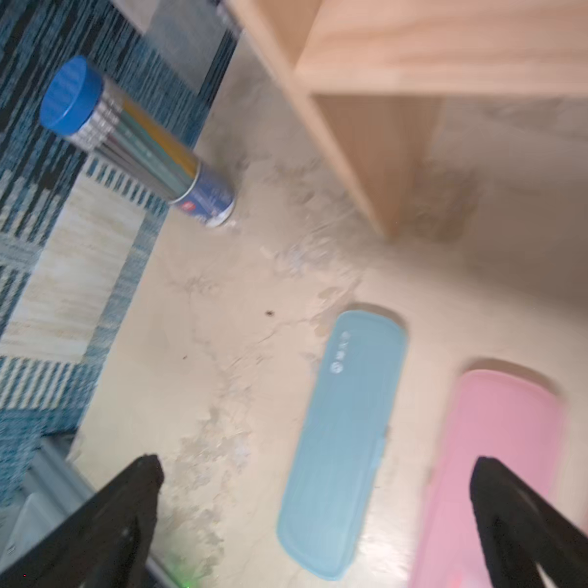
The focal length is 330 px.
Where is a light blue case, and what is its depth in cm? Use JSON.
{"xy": [335, 464], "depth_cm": 31.6}
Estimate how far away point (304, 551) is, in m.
0.308
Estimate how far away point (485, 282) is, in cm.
30.0
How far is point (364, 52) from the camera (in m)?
0.144
